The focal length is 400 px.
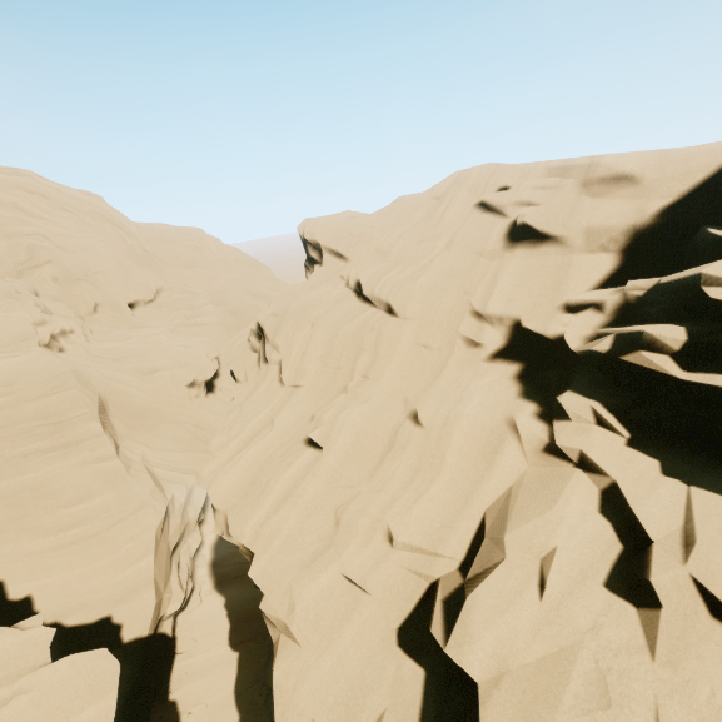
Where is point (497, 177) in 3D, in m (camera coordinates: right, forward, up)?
(3.32, 9.85, 4.48)

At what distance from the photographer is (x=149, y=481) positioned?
1750cm

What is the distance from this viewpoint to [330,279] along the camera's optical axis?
1124cm

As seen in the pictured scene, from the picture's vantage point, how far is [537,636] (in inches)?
136

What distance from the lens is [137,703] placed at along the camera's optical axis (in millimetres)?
12660

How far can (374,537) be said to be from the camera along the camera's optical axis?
5.48 m

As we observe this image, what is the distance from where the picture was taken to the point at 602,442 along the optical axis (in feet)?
16.0

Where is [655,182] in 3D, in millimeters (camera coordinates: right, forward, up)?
(4576, 6349, 2788)

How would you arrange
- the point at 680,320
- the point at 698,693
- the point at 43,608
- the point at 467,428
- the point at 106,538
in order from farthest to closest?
the point at 106,538 → the point at 43,608 → the point at 467,428 → the point at 680,320 → the point at 698,693

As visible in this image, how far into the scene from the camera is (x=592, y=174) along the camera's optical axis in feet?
24.4

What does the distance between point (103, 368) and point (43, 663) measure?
19719 mm

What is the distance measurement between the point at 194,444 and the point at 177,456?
6.17 ft

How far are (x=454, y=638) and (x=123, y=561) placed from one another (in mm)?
15598

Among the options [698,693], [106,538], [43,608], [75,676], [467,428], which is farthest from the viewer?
[106,538]

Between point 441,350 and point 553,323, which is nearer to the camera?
point 553,323

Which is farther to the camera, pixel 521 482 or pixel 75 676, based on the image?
pixel 75 676

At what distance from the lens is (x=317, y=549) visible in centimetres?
562

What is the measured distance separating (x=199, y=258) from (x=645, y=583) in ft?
151

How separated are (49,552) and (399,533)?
15.1 meters

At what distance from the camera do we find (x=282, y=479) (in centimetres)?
686

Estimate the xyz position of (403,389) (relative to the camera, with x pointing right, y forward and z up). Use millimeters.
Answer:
(807, 7665, -549)

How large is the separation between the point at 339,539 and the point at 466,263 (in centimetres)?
609

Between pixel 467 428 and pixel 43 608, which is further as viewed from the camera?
pixel 43 608
